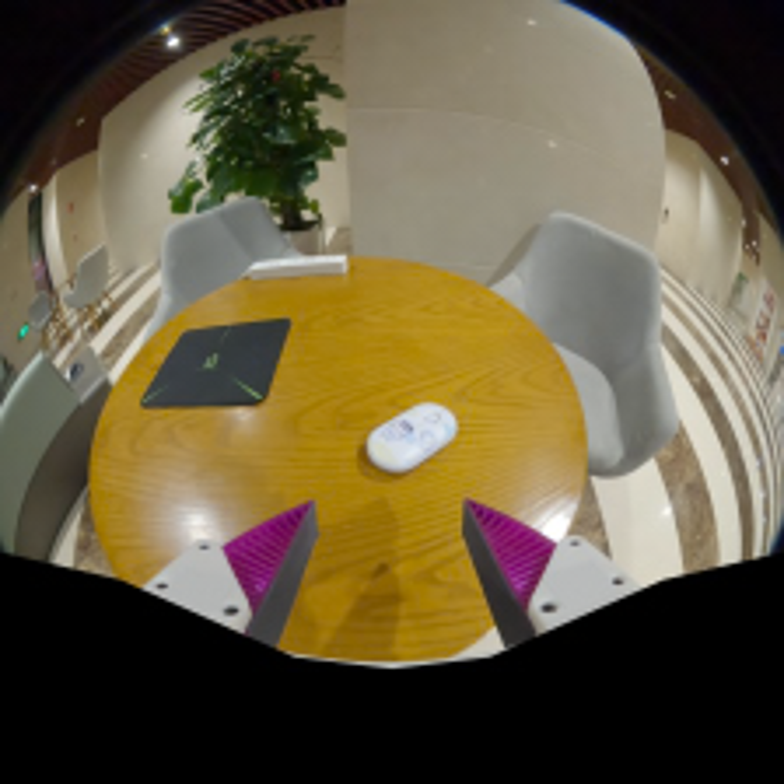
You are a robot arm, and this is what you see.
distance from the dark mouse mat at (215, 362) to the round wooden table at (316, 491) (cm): 29.1
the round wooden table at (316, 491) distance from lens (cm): 29.4
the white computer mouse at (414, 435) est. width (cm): 5.2
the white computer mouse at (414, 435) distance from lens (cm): 31.3
